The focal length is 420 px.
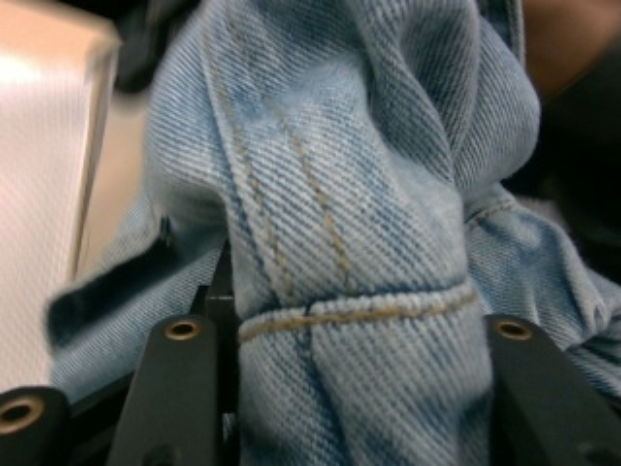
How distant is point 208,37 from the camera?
0.08 m

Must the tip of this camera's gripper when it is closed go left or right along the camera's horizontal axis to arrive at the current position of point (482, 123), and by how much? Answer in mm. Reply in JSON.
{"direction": "right", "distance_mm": 34}

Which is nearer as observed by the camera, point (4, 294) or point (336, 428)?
point (336, 428)

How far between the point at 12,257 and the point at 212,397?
0.978ft

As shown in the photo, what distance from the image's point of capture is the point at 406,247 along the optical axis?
0.07 metres

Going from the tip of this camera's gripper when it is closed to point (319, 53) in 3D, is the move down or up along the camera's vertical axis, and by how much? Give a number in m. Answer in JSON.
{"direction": "up", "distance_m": 0.040}

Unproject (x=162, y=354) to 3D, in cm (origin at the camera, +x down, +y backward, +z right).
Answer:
(2.0, -6.8, -2.4)

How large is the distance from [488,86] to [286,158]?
5.1 centimetres

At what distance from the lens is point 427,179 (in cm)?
7.7

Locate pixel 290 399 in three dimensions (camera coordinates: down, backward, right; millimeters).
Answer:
(25, -64, -3)

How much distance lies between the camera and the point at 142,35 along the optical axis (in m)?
0.21

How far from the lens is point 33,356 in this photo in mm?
254

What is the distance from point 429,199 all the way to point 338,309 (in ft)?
0.08

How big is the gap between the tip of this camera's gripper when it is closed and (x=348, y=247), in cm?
5.1

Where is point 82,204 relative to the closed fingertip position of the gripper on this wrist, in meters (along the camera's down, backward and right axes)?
(-0.031, -0.221, -0.190)

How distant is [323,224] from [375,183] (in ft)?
0.04

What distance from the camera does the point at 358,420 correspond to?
2.40 inches

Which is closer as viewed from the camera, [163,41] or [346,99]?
[346,99]

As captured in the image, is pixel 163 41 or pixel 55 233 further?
pixel 55 233

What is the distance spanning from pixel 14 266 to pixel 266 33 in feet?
0.95

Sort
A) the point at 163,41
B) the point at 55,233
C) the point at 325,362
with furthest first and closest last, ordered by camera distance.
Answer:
the point at 55,233, the point at 163,41, the point at 325,362

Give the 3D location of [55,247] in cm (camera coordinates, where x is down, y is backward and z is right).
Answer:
(1.1, -29.9, -18.8)

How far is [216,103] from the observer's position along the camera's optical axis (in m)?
0.07

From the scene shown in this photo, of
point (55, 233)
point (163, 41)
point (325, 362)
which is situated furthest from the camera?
point (55, 233)

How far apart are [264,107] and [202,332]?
0.04 metres

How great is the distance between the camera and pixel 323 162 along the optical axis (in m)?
0.07

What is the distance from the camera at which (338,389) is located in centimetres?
6.2
